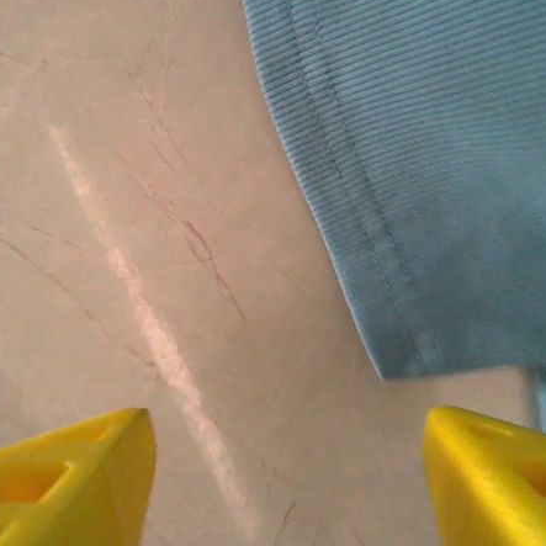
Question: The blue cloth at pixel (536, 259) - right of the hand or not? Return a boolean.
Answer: true

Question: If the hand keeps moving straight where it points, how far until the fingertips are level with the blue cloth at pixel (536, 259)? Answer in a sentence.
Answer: Along where the gripper points, the separation between its tips and the blue cloth at pixel (536, 259) is 3.7 cm.

